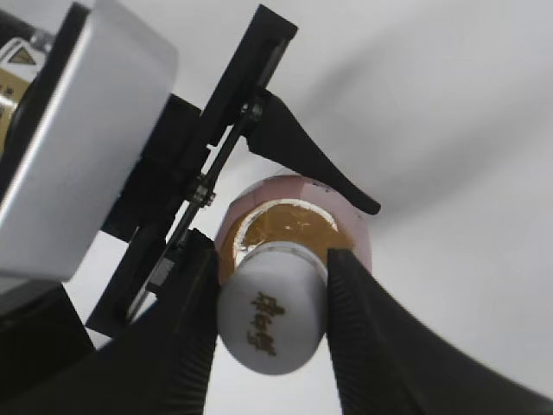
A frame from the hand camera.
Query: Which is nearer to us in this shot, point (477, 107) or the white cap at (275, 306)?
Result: the white cap at (275, 306)
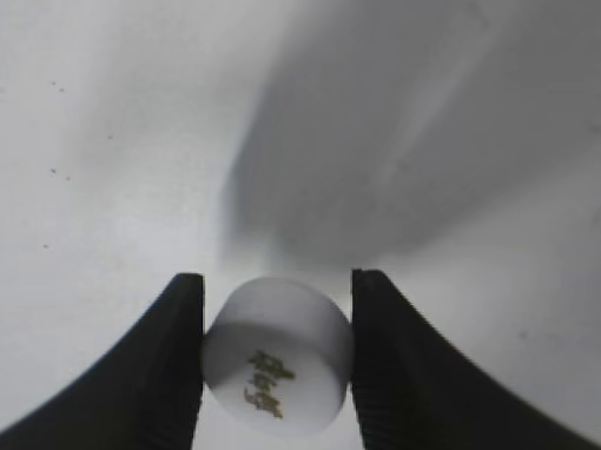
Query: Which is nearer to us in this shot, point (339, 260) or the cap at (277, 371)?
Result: the cap at (277, 371)
